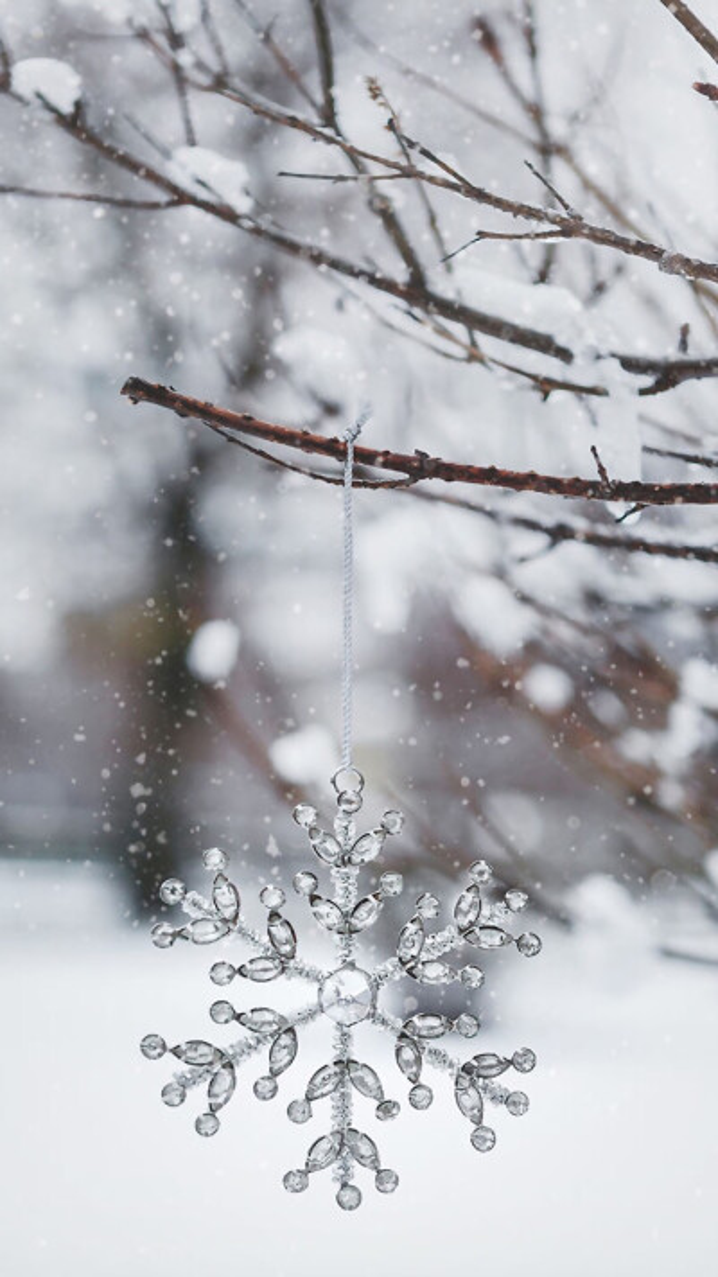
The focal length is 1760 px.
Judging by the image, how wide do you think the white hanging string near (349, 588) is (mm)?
2 millimetres
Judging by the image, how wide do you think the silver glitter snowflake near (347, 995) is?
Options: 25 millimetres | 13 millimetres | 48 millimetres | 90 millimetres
90 millimetres
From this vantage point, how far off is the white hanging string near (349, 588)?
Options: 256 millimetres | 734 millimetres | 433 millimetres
433 millimetres
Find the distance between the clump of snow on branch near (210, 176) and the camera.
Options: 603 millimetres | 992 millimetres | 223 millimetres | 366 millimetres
603 millimetres
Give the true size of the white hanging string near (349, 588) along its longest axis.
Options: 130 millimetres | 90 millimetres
90 millimetres
